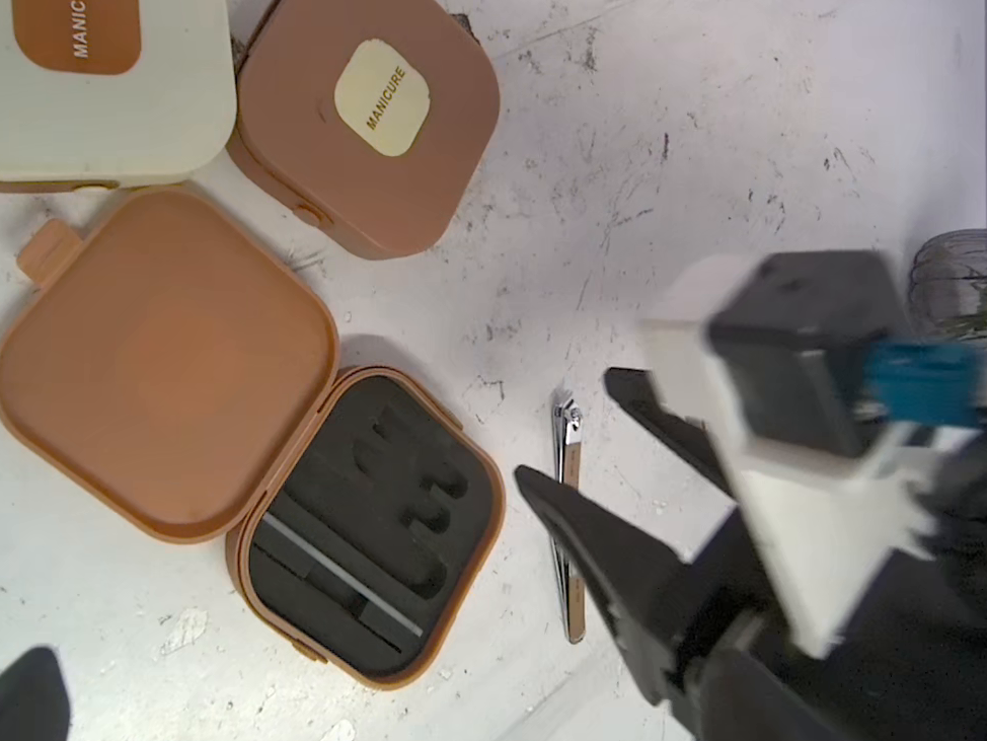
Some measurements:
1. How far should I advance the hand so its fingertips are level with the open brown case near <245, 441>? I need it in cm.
15.7 cm
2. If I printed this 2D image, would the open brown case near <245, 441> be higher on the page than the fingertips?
yep
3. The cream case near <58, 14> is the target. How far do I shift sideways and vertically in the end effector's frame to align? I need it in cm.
11.3 cm to the left; 6.5 cm up
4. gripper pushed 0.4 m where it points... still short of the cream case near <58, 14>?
nope
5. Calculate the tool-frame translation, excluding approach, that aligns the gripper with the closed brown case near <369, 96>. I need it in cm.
1.0 cm to the left; 3.0 cm up
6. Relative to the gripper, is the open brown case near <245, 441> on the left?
yep
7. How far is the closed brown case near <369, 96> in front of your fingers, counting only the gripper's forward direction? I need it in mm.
232 mm
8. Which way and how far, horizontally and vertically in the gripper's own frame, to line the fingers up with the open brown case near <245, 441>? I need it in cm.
5.9 cm to the left; 8.1 cm down
